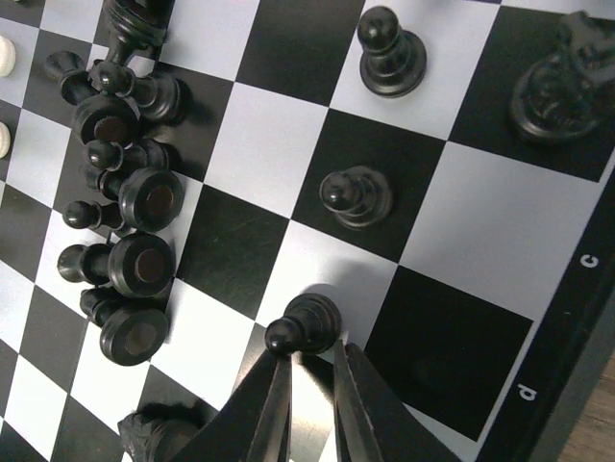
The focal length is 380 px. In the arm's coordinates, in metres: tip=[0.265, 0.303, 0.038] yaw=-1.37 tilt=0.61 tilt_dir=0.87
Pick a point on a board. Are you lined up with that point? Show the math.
Board: at (471, 297)
Going straight down, the gripper lands at: (321, 359)
Error right in the image ≈ 0.037 m
Error up in the image ≈ 0.018 m
Image right, in the arm's axes = (cos(yaw), sin(yaw)) = (cos(-1.37), sin(-1.37)) = (0.199, -0.980)
Image up, in the arm's axes = (-sin(yaw), cos(yaw)) = (0.980, 0.199)
Move = error right × image right + error up × image up = 0.037 × (0.199, -0.980) + 0.018 × (0.980, 0.199) = (0.025, -0.033) m
Target = tip + move = (0.265, 0.303) + (0.025, -0.033) = (0.290, 0.270) m
Distance to move = √(0.025² + (-0.033)²) = 0.041 m
Lined up (within 0.02 m)? 0.041 ≥ 0.02, so no
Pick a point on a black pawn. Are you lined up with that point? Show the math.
Black pawn: at (394, 60)
Going straight down, the gripper lands at: (321, 359)
Error right in the image ≈ 0.023 m
Error up in the image ≈ 0.071 m
Image right, in the arm's axes = (cos(yaw), sin(yaw)) = (cos(-1.37), sin(-1.37)) = (0.199, -0.980)
Image up, in the arm's axes = (-sin(yaw), cos(yaw)) = (0.980, 0.199)
Move = error right × image right + error up × image up = 0.023 × (0.199, -0.980) + 0.071 × (0.980, 0.199) = (0.074, -0.008) m
Target = tip + move = (0.265, 0.303) + (0.074, -0.008) = (0.339, 0.295) m
Distance to move = √(0.074² + (-0.008)²) = 0.074 m
Lined up (within 0.02 m)? 0.074 ≥ 0.02, so no
